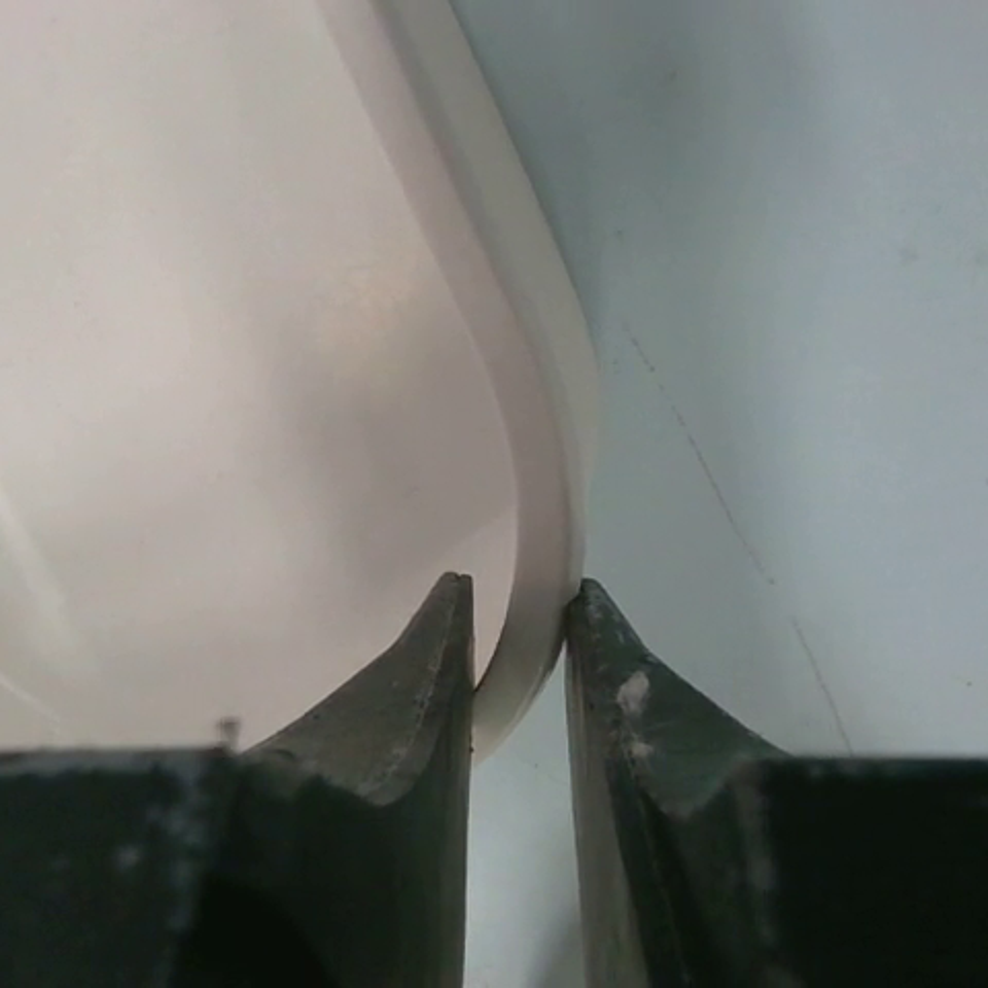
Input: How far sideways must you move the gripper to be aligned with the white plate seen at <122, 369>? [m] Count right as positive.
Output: -0.118
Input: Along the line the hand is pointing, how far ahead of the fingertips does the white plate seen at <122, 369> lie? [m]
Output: 0.112
